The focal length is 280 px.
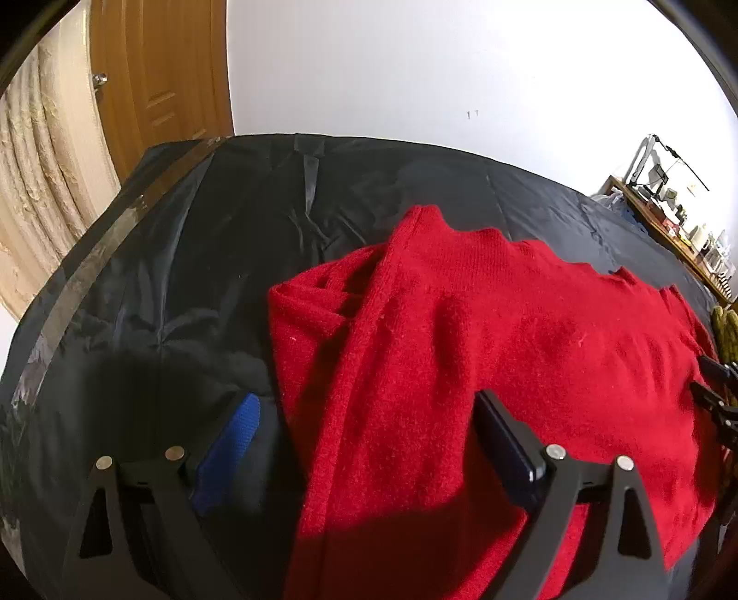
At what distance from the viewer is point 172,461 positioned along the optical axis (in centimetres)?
6.1

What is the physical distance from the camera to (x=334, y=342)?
0.117 m

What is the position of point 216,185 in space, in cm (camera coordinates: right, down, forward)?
(-14.4, -12.4, 22.9)

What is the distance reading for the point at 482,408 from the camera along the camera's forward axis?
100 mm

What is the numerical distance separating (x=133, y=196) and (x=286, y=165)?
0.189 meters

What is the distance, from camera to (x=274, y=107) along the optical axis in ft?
4.080

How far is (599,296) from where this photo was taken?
0.574ft

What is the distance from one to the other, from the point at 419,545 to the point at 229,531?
7.8 cm

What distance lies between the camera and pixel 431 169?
274mm

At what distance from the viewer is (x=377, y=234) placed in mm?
195

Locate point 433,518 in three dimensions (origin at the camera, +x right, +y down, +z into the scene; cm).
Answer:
(2.3, 6.9, 7.6)

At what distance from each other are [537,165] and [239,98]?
1763 millimetres

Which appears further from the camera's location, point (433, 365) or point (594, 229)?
point (594, 229)

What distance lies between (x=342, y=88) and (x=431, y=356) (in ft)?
5.144

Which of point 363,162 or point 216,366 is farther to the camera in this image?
point 363,162

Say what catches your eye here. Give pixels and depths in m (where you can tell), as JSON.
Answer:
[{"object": "red knit sweater", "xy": [508, 351], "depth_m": 0.131}, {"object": "cluttered desk", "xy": [678, 217]}, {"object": "black-covered table", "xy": [194, 259], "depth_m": 0.171}]

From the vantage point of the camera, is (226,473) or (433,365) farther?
(433,365)

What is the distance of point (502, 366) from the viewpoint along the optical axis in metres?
0.126
